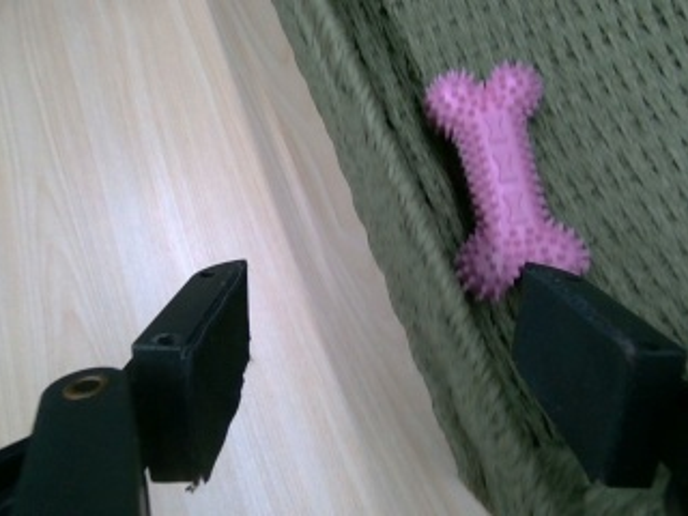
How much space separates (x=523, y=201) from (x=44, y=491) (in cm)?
20.6

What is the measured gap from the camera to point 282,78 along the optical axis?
0.28m

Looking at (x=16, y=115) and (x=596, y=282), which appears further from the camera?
(x=16, y=115)

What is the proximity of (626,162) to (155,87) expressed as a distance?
0.28m

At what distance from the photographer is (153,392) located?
2.73 inches

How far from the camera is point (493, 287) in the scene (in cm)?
20.8

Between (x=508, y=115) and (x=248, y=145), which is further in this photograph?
(x=248, y=145)

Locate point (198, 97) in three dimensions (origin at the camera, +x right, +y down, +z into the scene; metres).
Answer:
(-0.089, -0.098, 0.285)

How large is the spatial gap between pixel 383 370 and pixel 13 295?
215 mm

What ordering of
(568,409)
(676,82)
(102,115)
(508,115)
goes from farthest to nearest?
1. (102,115)
2. (676,82)
3. (508,115)
4. (568,409)

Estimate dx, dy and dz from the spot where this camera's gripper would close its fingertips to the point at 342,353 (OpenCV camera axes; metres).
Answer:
(-0.008, 0.042, 0.127)

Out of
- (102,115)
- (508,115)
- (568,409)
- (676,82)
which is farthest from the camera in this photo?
(102,115)

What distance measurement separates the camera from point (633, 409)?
0.229ft

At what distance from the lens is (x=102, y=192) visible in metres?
0.28

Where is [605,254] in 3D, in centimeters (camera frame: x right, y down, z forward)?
(12.9, -0.2, 23.2)

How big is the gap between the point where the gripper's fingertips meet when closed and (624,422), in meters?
0.06

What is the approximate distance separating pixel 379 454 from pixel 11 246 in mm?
243

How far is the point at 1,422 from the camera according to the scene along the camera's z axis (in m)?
0.25

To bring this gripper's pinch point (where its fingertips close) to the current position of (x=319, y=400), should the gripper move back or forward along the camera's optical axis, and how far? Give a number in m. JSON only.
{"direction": "forward", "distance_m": 0.122}

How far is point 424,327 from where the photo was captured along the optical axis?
202 mm

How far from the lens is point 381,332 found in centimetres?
24.0

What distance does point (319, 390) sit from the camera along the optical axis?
23.6cm

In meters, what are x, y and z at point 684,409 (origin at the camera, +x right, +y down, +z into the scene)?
(0.050, 0.022, 0.068)

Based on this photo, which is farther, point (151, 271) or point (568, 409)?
point (151, 271)

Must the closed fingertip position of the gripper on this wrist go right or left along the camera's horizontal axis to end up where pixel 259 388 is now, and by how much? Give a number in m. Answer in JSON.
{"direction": "left", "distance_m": 0.051}

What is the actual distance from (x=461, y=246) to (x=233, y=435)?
0.492 ft

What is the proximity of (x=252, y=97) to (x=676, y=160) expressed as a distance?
0.767 ft
